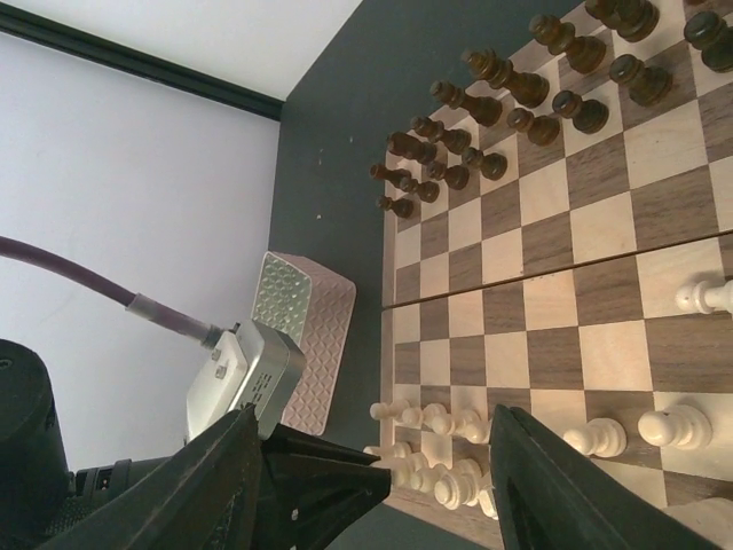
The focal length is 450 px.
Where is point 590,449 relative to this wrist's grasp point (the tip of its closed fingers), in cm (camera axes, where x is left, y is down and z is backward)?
(-9.2, 3.9, -8.9)

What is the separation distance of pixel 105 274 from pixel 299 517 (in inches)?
23.16

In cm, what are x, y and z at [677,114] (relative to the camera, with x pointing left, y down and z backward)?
(-13.3, -6.8, -18.6)

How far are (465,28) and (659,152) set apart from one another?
0.756 feet

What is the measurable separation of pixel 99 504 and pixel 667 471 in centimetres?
22.9

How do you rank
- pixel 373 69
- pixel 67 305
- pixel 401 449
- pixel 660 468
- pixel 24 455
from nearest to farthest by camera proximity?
1. pixel 24 455
2. pixel 660 468
3. pixel 401 449
4. pixel 373 69
5. pixel 67 305

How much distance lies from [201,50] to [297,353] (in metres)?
0.70

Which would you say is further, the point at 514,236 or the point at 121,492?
the point at 514,236

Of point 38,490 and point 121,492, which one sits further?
point 121,492

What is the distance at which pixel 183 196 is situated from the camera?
0.75 meters

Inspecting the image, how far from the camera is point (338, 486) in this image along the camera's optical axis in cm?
22.8

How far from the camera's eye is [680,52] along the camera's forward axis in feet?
0.62

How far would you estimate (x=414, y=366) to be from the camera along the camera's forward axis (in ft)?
1.04

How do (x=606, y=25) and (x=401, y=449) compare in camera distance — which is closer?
(x=606, y=25)

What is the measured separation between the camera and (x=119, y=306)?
2.226 feet

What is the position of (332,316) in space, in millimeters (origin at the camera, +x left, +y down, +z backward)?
(29, 40, -448)

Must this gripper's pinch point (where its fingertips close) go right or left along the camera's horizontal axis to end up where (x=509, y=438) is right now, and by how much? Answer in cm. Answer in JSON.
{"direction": "right", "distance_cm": 2.5}

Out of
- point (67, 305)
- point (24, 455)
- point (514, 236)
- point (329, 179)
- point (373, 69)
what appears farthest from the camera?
point (67, 305)

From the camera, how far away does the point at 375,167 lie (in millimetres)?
350

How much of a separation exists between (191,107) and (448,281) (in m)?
0.67

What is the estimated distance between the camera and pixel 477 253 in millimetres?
278

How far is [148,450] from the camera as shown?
673 millimetres

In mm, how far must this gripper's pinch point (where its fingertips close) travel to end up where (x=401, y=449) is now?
226

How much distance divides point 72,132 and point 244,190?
0.27 metres

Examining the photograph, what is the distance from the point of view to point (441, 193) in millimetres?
319

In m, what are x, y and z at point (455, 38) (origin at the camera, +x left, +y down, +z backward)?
(-0.078, -0.199, -0.372)

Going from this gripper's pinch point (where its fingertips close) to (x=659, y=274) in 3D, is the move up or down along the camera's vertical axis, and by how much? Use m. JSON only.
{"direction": "up", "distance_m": 0.034}
